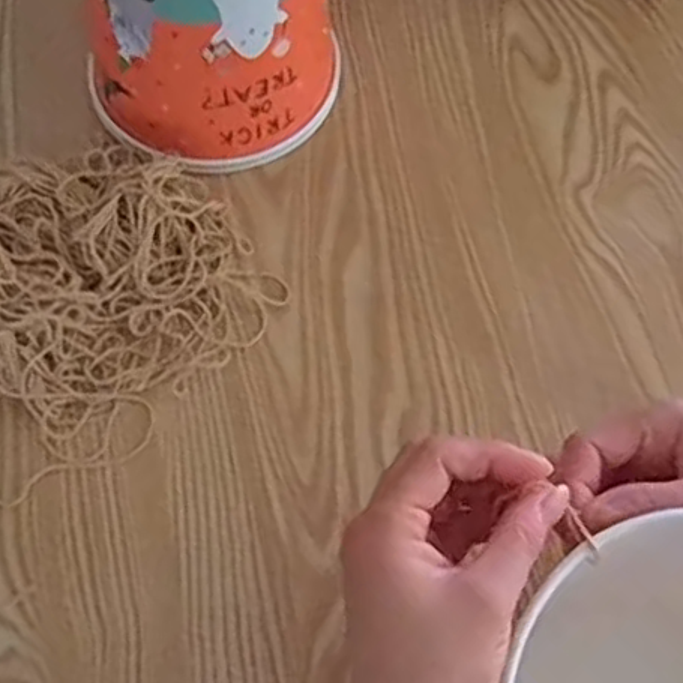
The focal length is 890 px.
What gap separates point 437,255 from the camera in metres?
0.538

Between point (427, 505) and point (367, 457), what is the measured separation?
0.161m

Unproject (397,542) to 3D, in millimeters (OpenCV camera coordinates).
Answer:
(19, 71, 319)

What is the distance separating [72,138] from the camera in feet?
1.816

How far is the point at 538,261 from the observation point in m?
0.538

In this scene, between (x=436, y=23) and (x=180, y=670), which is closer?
(x=180, y=670)

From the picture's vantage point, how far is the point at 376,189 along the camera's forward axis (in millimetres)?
557

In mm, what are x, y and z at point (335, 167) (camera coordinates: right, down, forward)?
(-4, -111, 562)

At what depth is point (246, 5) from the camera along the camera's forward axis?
0.454m

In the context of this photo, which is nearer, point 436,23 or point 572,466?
point 572,466

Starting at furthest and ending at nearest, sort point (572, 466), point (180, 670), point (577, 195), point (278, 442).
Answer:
point (577, 195) → point (278, 442) → point (180, 670) → point (572, 466)

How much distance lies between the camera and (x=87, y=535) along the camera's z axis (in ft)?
1.499

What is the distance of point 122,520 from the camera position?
461 millimetres

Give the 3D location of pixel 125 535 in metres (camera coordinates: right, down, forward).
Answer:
(-0.113, 0.101, 0.458)

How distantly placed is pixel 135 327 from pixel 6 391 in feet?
0.256

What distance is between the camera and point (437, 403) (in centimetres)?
50.0

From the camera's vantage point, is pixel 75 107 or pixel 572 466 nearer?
pixel 572 466

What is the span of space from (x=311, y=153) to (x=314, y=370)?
0.150 meters

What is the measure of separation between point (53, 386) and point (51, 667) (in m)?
0.145

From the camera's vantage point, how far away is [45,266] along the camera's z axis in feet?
1.602

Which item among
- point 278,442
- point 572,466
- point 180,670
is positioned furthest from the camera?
point 278,442

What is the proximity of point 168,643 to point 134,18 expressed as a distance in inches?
12.73

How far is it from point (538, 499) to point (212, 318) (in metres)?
0.235
